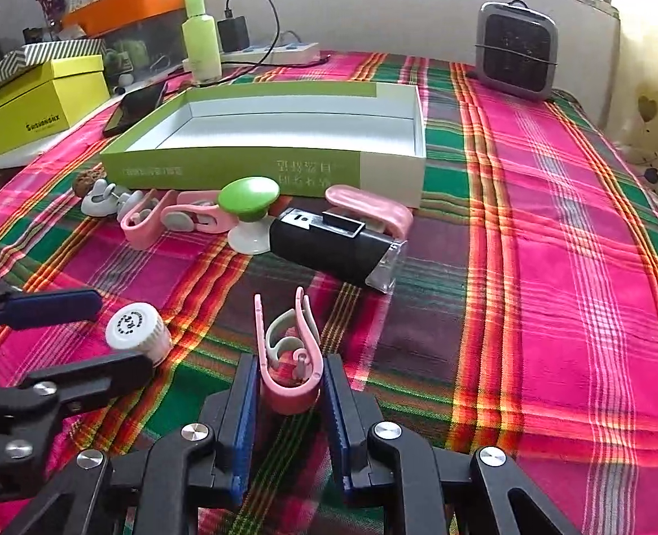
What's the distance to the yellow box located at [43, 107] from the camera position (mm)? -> The camera is 384 millimetres from the yellow box located at [43, 107].
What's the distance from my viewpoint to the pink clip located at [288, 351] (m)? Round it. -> 0.12 metres.
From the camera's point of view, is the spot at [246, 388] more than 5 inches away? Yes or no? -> no
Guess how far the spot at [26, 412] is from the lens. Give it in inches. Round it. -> Roughly 3 inches.
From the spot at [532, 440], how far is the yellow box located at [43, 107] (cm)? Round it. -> About 70 centimetres.
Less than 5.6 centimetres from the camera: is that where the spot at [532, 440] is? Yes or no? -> no
